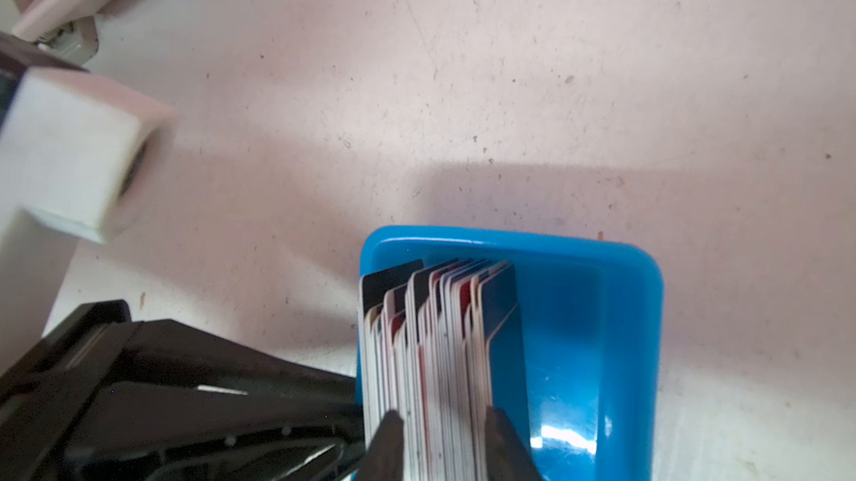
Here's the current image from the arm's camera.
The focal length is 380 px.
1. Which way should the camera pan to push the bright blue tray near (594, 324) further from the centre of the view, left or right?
left
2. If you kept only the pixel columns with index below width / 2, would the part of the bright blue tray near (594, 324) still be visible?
no
